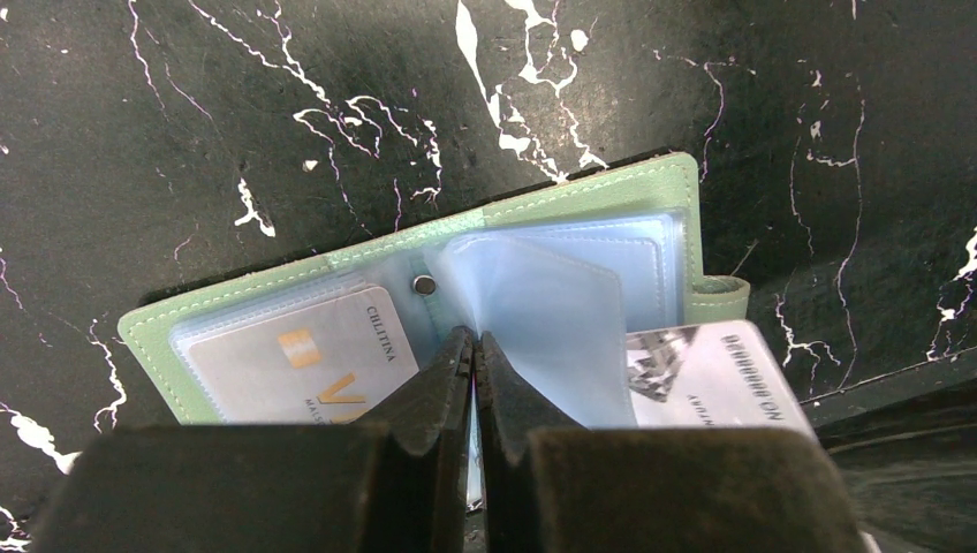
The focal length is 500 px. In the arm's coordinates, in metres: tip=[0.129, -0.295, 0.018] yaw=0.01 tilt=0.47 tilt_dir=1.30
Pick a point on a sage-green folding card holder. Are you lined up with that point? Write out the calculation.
Sage-green folding card holder: pixel (652, 187)
Spot straight below the gripper: (470, 335)
Error right in the picture: about 0.049 m
Error up in the picture: about 0.046 m
Picture right, in the arm's axes = (cos(yaw), sin(yaw)) = (cos(0.01), sin(0.01)) = (1.000, 0.010)
Picture up, in the arm's axes = (-sin(yaw), cos(yaw)) = (-0.010, 1.000)
Move = error right * picture right + error up * picture up = 0.049 * (1.000, 0.010) + 0.046 * (-0.010, 1.000) = (0.049, 0.046) m
Goal = tip + move = (0.129, -0.295) + (0.049, 0.046) = (0.178, -0.249) m
Distance to move = sqrt(0.049^2 + 0.046^2) = 0.067 m
Lined up (within 0.02 m)? 0.067 >= 0.02, so no
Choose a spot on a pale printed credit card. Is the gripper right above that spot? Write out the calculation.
Pale printed credit card: pixel (706, 380)
Spot straight below the gripper: (470, 335)
Error right in the picture: about 0.046 m
Error up in the picture: about 0.014 m, after correcting for the viewing angle (in raw pixels, the point is below the landing spot)
Picture right, in the arm's axes = (cos(yaw), sin(yaw)) = (cos(0.01), sin(0.01)) = (1.000, 0.010)
Picture up, in the arm's axes = (-sin(yaw), cos(yaw)) = (-0.010, 1.000)
Move = error right * picture right + error up * picture up = 0.046 * (1.000, 0.010) + 0.014 * (-0.010, 1.000) = (0.046, 0.014) m
Goal = tip + move = (0.129, -0.295) + (0.046, 0.014) = (0.175, -0.281) m
Distance to move = sqrt(0.046^2 + 0.014^2) = 0.048 m
Lined up (within 0.02 m)? 0.048 >= 0.02, so no
